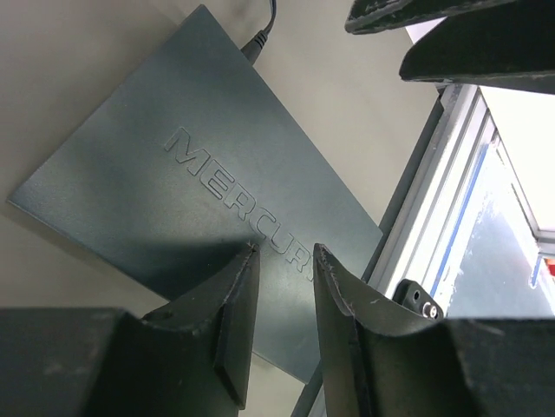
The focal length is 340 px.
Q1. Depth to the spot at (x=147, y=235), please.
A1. 0.119 meters

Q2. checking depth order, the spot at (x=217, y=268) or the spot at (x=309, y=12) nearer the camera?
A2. the spot at (x=217, y=268)

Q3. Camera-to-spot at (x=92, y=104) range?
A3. 0.126 meters

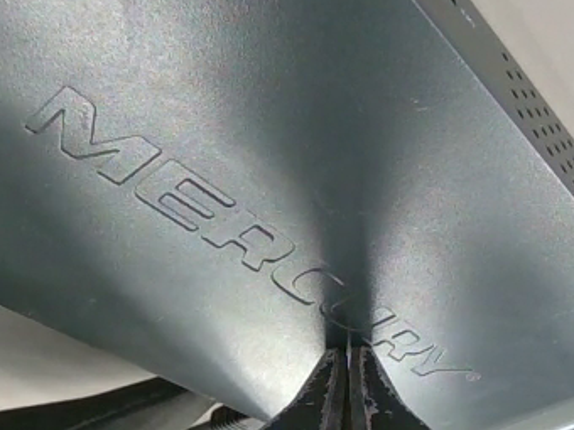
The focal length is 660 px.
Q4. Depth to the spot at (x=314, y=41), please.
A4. 0.089 meters

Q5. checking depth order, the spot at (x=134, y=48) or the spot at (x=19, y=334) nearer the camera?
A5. the spot at (x=134, y=48)

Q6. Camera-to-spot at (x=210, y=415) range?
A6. 0.224 meters

